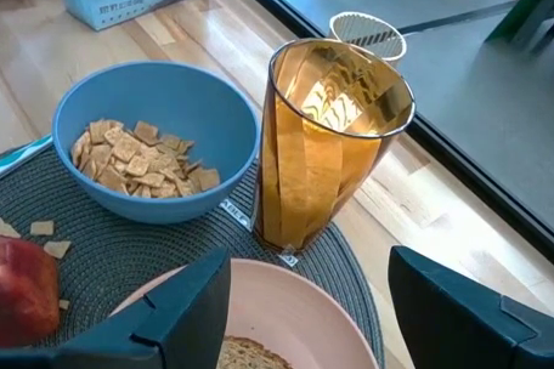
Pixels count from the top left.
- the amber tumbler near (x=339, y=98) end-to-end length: 12.8 centimeters
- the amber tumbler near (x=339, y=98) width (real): 7.6 centimeters
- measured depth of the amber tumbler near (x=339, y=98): 27.1 centimeters
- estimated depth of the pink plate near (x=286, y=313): 30.1 centimeters
